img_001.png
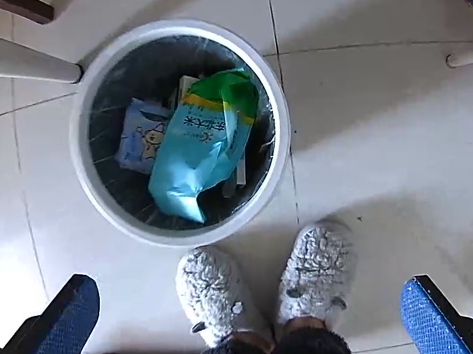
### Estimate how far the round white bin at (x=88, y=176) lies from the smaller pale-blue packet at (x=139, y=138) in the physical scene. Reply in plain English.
Straight-line distance, the smaller pale-blue packet at (x=139, y=138) to the round white bin at (x=88, y=176): 3.3 inches.

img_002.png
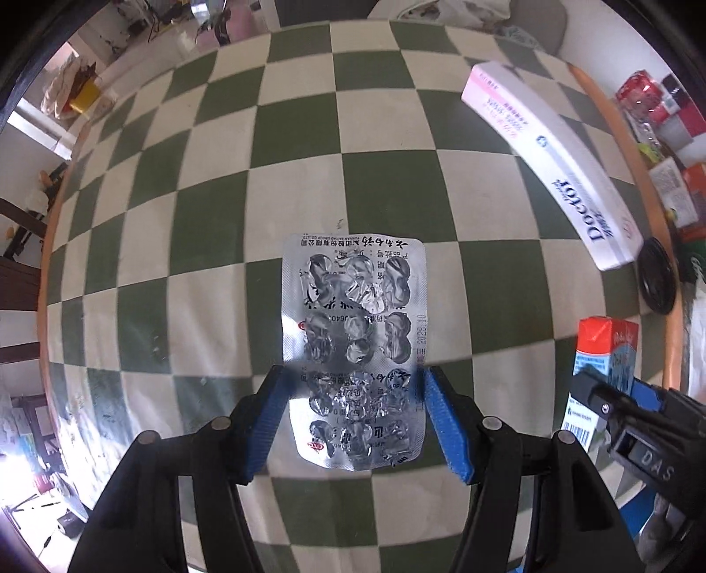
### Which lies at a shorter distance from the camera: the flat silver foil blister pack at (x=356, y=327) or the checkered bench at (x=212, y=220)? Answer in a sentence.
Of the flat silver foil blister pack at (x=356, y=327) and the checkered bench at (x=212, y=220), the shallower in depth is the flat silver foil blister pack.

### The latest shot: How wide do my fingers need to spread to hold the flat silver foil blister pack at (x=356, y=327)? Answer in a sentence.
Width-wise, the flat silver foil blister pack at (x=356, y=327) comes in at 2.7 inches.

